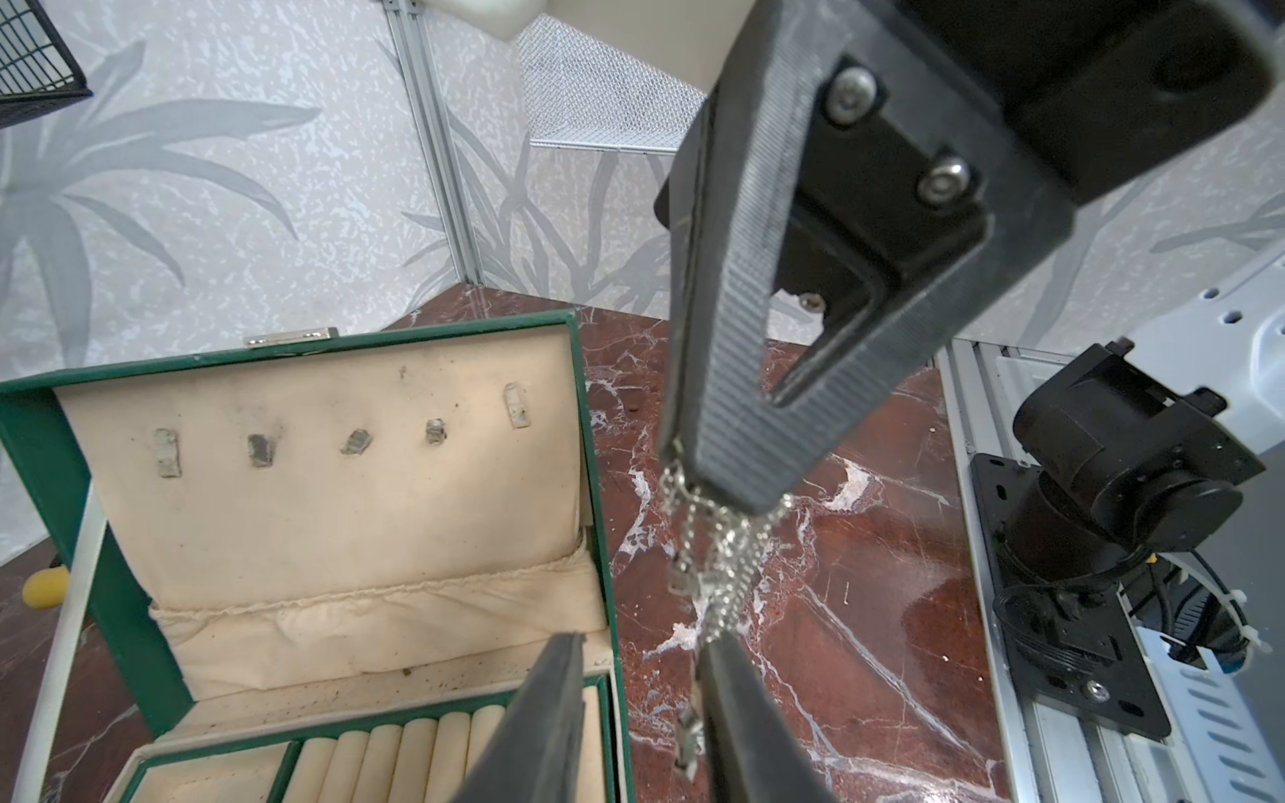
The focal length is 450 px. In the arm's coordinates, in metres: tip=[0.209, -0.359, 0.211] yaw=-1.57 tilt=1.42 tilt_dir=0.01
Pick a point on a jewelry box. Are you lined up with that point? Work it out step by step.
Jewelry box: at (132, 626)
Going straight down, the gripper lands: below the picture
Gap right in the picture ≈ -0.243 m
Gap up in the picture ≈ 0.065 m
Picture right, in the arm's axes = (cos(yaw), sin(yaw)) = (cos(-1.57), sin(-1.57)) = (0.001, -1.000)
Picture up, in the arm's axes = (-sin(yaw), cos(yaw)) = (1.000, 0.001)
Move = gap right × picture right + gap up × picture up = -0.243 × (0.001, -1.000) + 0.065 × (1.000, 0.001) = (0.065, 0.243) m
New position = tip + move = (0.209, -0.359) + (0.065, 0.243) = (0.274, -0.116) m
Length of the move = √(0.065² + 0.243²) = 0.252 m
Lined up (within 0.02 m)? 0.252 ≥ 0.02, so no
